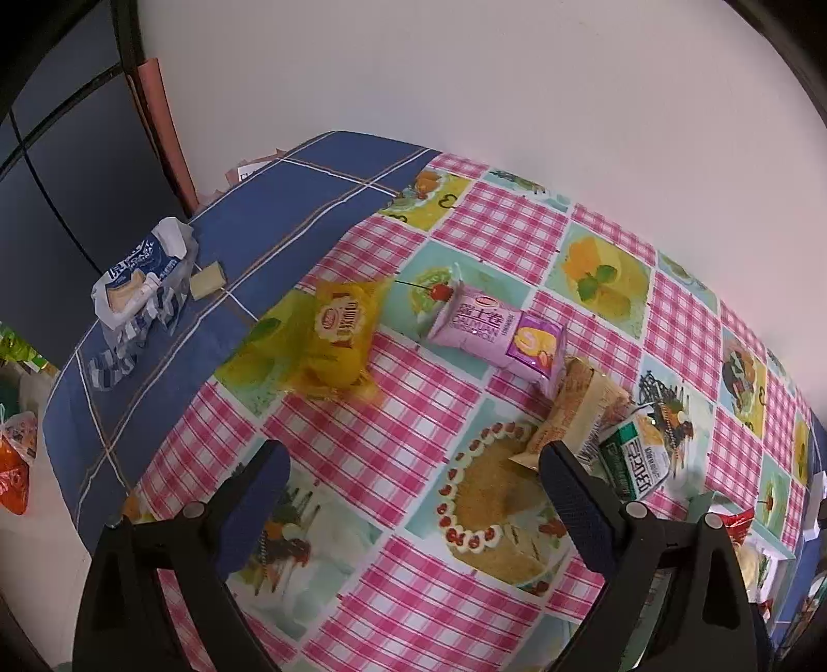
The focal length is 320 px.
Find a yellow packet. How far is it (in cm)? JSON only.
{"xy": [331, 367], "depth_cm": 19.6}
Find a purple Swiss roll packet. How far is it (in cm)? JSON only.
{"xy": [523, 344], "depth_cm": 21.7}
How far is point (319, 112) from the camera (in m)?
0.454
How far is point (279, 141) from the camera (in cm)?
56.3
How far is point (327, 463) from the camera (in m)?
0.208
